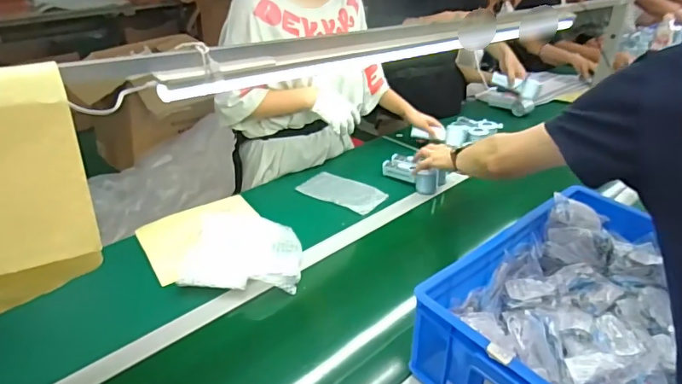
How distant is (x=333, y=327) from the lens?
1.29 metres

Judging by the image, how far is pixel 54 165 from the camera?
1.720 feet

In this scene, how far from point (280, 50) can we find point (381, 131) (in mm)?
989

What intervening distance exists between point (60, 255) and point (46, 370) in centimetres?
34.6

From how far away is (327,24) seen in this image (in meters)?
1.11

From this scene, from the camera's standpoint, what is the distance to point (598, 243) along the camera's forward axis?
2.705ft

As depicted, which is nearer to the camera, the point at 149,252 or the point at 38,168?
the point at 38,168

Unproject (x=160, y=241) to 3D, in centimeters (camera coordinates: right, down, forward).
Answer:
(-38.3, 10.4, 101.1)

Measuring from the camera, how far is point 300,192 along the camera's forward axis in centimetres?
120.5

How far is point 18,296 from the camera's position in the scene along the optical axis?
1.985 feet

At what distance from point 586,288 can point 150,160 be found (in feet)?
5.11

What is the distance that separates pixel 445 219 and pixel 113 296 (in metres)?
0.79

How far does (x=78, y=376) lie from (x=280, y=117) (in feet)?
2.27

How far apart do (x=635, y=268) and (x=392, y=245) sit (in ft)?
1.98

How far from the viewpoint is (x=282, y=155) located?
1.24 metres

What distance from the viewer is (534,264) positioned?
2.634 ft

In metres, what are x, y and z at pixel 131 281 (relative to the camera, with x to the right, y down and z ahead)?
(-0.395, 0.168, 0.899)

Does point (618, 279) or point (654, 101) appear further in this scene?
point (618, 279)

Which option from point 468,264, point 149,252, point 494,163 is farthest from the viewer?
point 149,252

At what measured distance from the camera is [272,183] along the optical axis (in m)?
1.24

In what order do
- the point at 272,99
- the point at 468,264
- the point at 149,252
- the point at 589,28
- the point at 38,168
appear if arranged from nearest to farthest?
the point at 38,168, the point at 468,264, the point at 149,252, the point at 272,99, the point at 589,28

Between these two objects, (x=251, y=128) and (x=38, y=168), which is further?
(x=251, y=128)

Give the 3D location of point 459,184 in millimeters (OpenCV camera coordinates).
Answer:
(304, -18, 1216)
